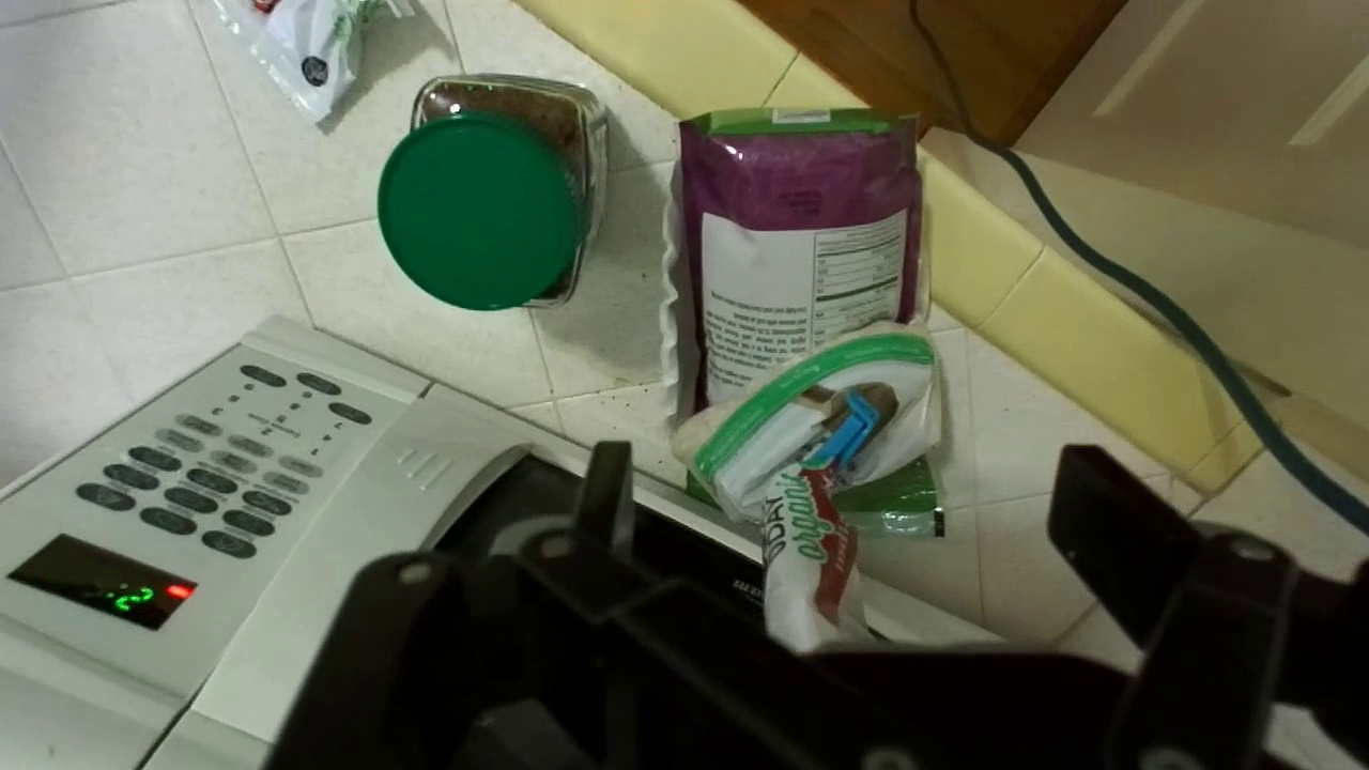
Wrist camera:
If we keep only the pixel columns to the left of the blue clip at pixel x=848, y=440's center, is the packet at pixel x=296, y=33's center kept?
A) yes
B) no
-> A)
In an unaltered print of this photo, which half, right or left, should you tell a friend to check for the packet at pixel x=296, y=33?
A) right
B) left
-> B)
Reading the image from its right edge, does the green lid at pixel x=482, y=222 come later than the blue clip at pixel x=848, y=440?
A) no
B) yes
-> B)
